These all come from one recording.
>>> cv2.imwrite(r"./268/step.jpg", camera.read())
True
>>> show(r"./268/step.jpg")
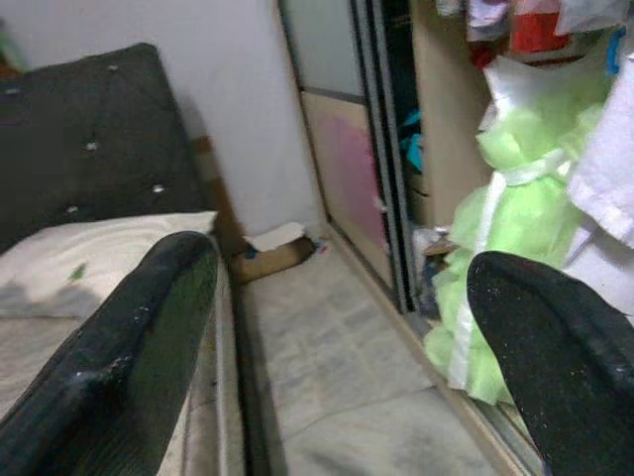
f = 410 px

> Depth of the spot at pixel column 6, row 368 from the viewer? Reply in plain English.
The distance from the camera to the spot at pixel column 6, row 368 comes out to 78.2 cm.
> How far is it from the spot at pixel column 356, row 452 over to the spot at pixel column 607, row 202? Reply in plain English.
A straight line from the spot at pixel column 356, row 452 to the spot at pixel column 607, row 202 would be 72.9 cm long.
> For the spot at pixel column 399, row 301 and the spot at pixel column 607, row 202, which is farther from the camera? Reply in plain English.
Comparing the spot at pixel column 399, row 301 with the spot at pixel column 607, row 202, the object at greater depth is the spot at pixel column 399, row 301.
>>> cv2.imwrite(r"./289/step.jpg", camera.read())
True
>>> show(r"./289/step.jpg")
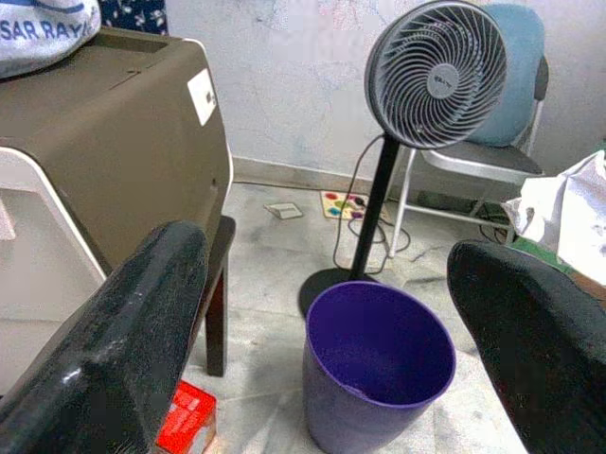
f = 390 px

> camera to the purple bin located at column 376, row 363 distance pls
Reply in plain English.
The distance from the camera to the purple bin located at column 376, row 363 comes out to 87.0 cm.
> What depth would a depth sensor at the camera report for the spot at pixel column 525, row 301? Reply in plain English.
The picture puts the spot at pixel column 525, row 301 at a depth of 7.2 cm.
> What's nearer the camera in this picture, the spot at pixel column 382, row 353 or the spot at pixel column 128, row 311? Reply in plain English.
The spot at pixel column 382, row 353 and the spot at pixel column 128, row 311 differ in depth, and the closer of them is the spot at pixel column 128, row 311.
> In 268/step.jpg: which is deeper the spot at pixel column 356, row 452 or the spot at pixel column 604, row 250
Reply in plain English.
From the camera's viewpoint, the farther of the spot at pixel column 356, row 452 and the spot at pixel column 604, row 250 is the spot at pixel column 356, row 452.
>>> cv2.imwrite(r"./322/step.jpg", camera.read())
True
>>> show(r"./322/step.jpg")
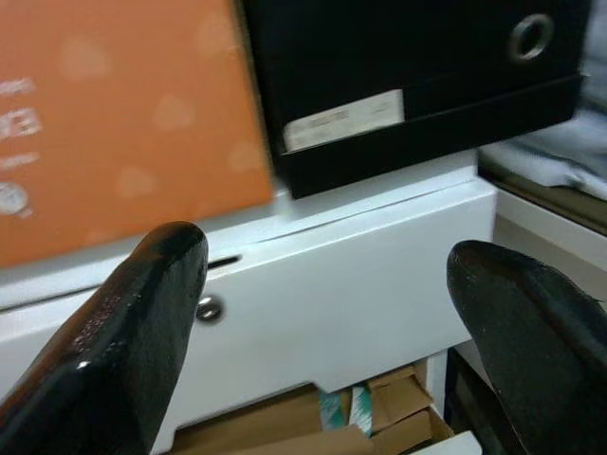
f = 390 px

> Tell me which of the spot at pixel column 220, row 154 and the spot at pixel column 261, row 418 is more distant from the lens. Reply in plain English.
Between the spot at pixel column 220, row 154 and the spot at pixel column 261, row 418, the object deeper in the scene is the spot at pixel column 261, row 418.
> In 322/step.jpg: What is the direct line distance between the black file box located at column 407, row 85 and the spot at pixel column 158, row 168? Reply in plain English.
From the black file box located at column 407, row 85 to the spot at pixel column 158, row 168 it is 15.6 cm.
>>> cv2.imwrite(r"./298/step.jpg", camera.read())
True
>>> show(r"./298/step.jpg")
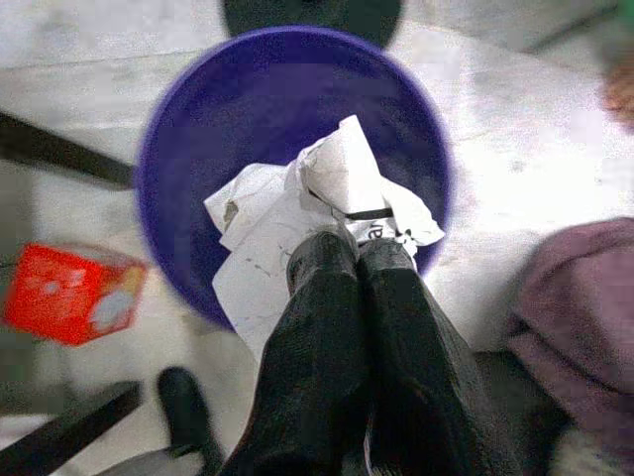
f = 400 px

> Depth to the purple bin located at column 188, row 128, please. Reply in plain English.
The estimated depth of the purple bin located at column 188, row 128 from the camera is 37.0 cm.
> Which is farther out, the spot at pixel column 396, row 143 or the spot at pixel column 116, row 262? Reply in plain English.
Between the spot at pixel column 396, row 143 and the spot at pixel column 116, row 262, the object deeper in the scene is the spot at pixel column 116, row 262.
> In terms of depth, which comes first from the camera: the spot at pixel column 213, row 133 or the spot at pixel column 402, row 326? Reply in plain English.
Of the spot at pixel column 213, row 133 and the spot at pixel column 402, row 326, the camera is closer to the spot at pixel column 402, row 326.
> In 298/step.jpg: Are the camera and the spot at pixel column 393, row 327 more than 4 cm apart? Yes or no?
Yes
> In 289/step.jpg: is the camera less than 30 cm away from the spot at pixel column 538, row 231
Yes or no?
Yes
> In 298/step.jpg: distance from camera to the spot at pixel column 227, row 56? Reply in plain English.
The distance from the camera to the spot at pixel column 227, row 56 is 34.0 cm.
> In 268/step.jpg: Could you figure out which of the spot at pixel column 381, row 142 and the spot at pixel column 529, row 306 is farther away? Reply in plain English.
Ranking the spot at pixel column 381, row 142 and the spot at pixel column 529, row 306 by depth, the farther comes out as the spot at pixel column 381, row 142.
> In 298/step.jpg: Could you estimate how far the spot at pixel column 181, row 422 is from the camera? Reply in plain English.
The distance from the camera to the spot at pixel column 181, row 422 is 58.1 cm.
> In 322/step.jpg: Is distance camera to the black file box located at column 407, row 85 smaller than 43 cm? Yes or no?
Yes
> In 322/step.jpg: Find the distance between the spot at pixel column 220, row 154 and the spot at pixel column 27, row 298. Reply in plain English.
The spot at pixel column 220, row 154 and the spot at pixel column 27, row 298 sit about 16.0 cm from each other.
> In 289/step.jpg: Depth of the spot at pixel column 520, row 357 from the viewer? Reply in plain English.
The spot at pixel column 520, row 357 sits 7.3 cm from the camera.
